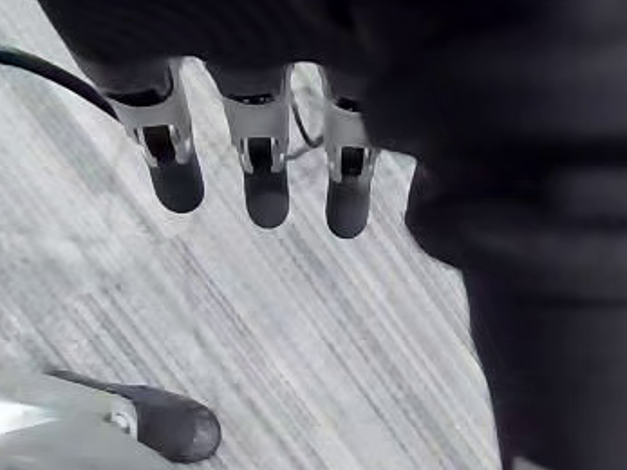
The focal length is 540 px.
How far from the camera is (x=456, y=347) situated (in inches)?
26.68

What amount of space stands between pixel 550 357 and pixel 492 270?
1.3cm

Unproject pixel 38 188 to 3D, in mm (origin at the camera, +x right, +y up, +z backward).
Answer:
(-264, 43, -538)

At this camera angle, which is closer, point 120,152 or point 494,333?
point 494,333

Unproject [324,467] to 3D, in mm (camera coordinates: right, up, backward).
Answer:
(12, -261, -599)

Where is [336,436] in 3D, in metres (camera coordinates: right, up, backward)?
(0.027, -0.229, -0.607)

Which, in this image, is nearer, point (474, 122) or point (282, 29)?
point (474, 122)

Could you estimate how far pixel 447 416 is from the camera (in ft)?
2.167

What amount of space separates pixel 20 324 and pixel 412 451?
0.446m

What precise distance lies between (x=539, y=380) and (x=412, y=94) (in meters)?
0.037

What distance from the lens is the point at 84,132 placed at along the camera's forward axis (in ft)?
1.832

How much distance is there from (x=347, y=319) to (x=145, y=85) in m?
0.531

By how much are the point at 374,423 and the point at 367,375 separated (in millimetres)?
57

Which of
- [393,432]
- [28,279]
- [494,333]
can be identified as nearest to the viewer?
[494,333]

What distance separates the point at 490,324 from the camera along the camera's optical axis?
0.221 feet

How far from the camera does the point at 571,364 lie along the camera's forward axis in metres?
0.062

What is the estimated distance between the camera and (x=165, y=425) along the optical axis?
503 mm

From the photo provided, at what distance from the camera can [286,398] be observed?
1.951 feet

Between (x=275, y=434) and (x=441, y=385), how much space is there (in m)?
0.216

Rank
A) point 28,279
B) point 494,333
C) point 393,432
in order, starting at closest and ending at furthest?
point 494,333 → point 28,279 → point 393,432

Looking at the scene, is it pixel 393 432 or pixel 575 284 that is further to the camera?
pixel 393 432

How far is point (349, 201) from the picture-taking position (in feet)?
0.631

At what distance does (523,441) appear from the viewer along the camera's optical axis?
7.1 cm
